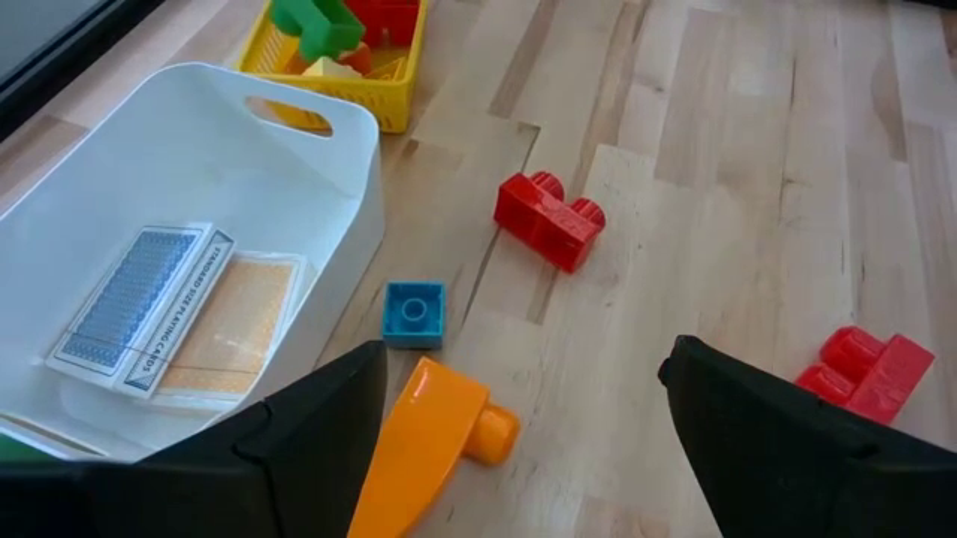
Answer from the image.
Of the two objects the white tray seen at (x=181, y=162) and the orange block seen at (x=446, y=423), the farther one from the fingertips is the white tray.
The answer for where the white tray seen at (x=181, y=162) is vertically in the image relative to the small blue block seen at (x=413, y=314) is up.
The small blue block seen at (x=413, y=314) is placed, relative to the white tray seen at (x=181, y=162), to the right in this shot.
compared to the white tray seen at (x=181, y=162), the red block seen at (x=557, y=226) is more to the right in this shot.
The way the small blue block seen at (x=413, y=314) must go, vertically in the frame, to land at the red block seen at (x=557, y=226) is up.
